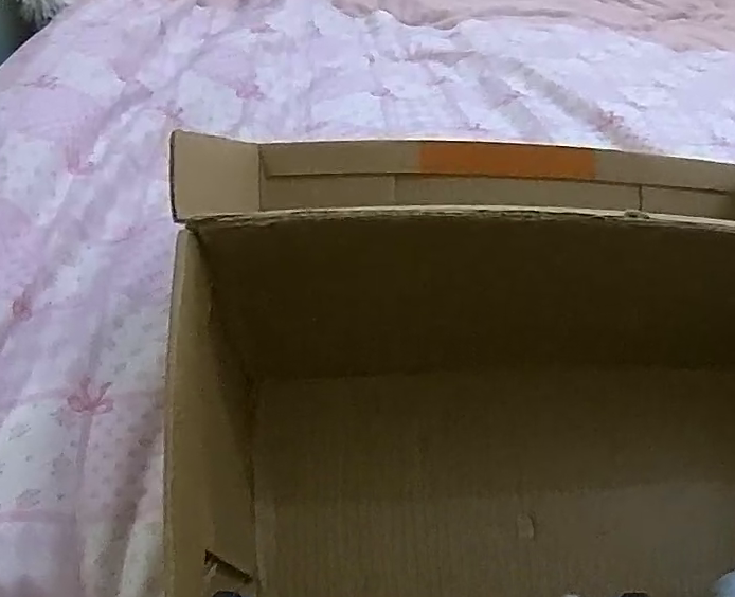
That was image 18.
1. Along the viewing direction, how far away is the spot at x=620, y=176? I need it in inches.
13.8 in
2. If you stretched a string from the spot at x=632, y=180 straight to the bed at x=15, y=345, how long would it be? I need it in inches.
13.8 in
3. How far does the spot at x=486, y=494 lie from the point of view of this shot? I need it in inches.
9.3 in
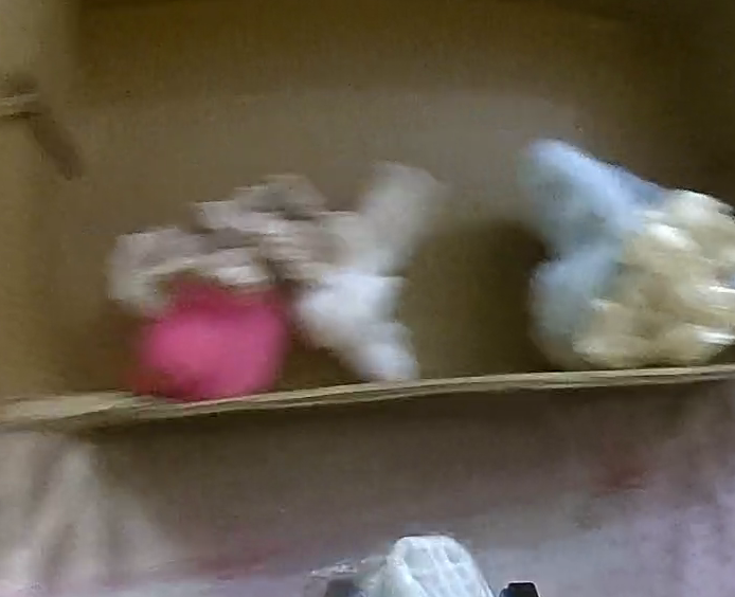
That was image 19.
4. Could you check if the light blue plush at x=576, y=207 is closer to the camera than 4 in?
No
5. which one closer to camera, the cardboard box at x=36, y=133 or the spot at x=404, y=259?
The cardboard box at x=36, y=133
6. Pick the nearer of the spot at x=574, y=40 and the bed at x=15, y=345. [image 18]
The bed at x=15, y=345
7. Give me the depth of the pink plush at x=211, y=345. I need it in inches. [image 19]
7.5 in
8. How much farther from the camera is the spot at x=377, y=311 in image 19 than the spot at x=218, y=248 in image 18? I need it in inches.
1.6 in
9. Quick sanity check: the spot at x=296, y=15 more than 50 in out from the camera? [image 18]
No
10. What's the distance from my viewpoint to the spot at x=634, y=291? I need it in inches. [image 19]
7.1 in
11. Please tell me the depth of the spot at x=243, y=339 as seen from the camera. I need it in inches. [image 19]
7.9 in
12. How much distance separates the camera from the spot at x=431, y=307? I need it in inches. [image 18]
8.4 in
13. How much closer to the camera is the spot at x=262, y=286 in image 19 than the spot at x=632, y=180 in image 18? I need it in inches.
5.8 in
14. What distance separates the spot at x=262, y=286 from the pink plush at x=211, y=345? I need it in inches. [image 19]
1.0 in
